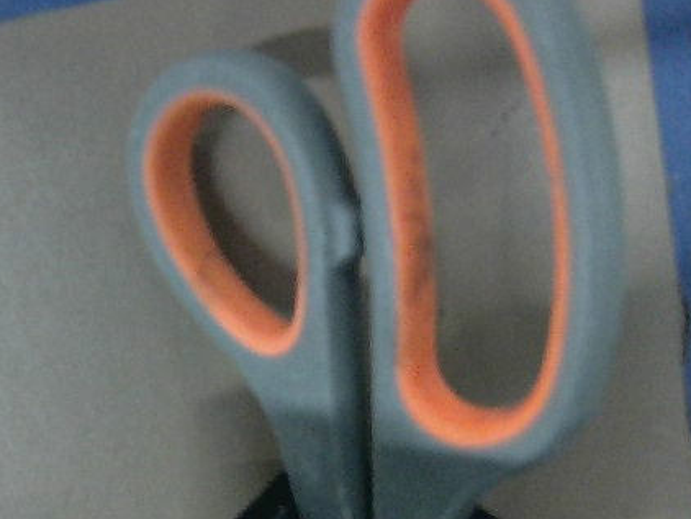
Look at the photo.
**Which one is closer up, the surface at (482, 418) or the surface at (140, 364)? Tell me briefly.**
The surface at (482, 418) sits closer.

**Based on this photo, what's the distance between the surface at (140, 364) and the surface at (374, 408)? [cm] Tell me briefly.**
~5.5 centimetres

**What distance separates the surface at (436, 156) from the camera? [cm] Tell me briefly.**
Maybe 15.4 centimetres.

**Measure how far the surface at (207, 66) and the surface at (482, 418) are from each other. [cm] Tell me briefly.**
My estimate is 7.9 centimetres.

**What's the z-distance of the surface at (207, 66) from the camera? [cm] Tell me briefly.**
The depth is 14.0 centimetres.

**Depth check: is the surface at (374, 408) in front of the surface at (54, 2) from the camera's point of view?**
Yes.

